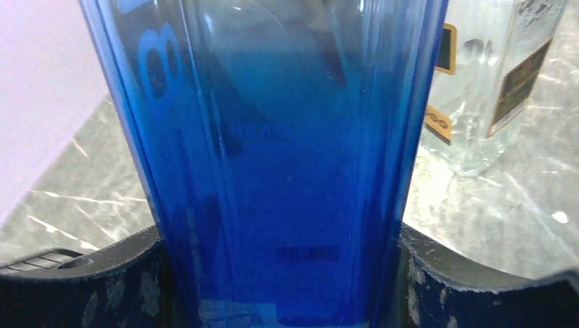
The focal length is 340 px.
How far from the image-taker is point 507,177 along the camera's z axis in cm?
30.6

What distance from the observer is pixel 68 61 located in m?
0.53

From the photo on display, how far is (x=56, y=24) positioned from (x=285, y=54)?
22.41 inches

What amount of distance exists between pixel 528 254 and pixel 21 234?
58.4 cm

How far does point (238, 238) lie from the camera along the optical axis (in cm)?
9.9

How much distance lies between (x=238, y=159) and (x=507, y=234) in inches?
11.20

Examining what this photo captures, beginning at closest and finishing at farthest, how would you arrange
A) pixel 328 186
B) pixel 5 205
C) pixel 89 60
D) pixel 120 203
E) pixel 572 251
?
pixel 328 186 < pixel 572 251 < pixel 120 203 < pixel 5 205 < pixel 89 60

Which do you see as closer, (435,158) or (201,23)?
(201,23)

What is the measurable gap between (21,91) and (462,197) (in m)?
0.57

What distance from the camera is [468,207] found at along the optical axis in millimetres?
303

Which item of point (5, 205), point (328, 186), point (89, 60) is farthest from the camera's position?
point (89, 60)

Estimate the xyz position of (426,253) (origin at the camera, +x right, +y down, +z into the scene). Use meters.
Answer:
(0.038, 0.024, 0.092)

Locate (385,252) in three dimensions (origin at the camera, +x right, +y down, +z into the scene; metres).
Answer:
(0.029, 0.027, 0.103)

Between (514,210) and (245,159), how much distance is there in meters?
0.29

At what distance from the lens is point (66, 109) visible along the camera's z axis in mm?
534

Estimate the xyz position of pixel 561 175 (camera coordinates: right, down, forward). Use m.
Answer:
(0.243, 0.010, 0.292)

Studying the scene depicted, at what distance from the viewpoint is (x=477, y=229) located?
0.29 meters

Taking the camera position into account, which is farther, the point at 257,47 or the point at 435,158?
the point at 435,158

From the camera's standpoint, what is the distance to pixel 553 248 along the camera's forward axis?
0.869 feet

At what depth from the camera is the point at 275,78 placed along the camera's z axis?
0.253 feet

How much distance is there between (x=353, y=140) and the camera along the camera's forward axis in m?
0.09

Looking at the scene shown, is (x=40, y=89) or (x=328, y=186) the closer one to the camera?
(x=328, y=186)

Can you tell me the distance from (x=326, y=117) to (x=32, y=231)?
0.53 m
